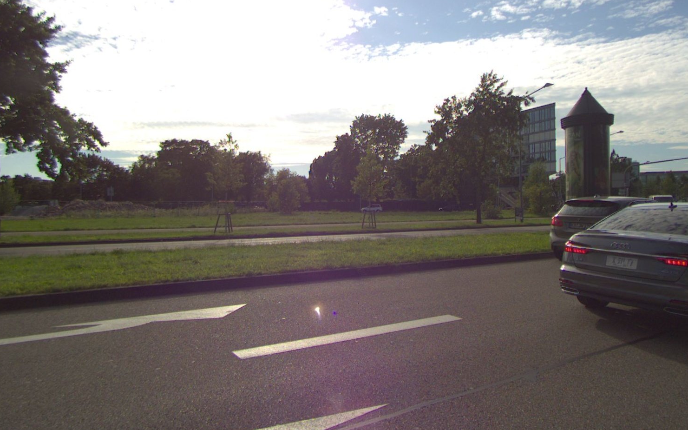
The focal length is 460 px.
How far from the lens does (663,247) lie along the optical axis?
4.97 metres

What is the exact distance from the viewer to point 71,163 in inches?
756

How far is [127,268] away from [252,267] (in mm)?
2080

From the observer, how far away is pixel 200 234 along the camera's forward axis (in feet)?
69.2

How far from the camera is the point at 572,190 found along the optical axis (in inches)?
693

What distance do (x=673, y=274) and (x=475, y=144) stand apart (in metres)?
32.3

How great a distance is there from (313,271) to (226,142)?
16.4 meters

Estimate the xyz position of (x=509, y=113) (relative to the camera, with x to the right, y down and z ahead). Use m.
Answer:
(11.11, -6.62, 31.63)

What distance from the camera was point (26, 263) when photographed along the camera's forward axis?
305 inches

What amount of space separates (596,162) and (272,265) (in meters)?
14.1

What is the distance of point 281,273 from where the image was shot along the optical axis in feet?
26.2

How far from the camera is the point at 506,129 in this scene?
33.6 m

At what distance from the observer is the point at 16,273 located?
678 centimetres

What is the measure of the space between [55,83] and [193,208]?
4811 cm

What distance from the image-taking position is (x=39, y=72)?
17.0 meters

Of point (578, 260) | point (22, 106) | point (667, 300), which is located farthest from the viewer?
point (22, 106)

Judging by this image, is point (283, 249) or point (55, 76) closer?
point (283, 249)

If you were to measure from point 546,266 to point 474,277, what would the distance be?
269cm

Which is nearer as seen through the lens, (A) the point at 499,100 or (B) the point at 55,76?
(B) the point at 55,76

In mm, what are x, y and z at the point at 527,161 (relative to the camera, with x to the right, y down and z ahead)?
(23873, -6773, 61579)

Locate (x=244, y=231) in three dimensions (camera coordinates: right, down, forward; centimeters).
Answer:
(-501, 79, 2255)

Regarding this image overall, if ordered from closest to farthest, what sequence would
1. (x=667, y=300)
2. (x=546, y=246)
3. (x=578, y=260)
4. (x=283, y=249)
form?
(x=667, y=300), (x=578, y=260), (x=546, y=246), (x=283, y=249)

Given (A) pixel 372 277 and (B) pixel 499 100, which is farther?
(B) pixel 499 100
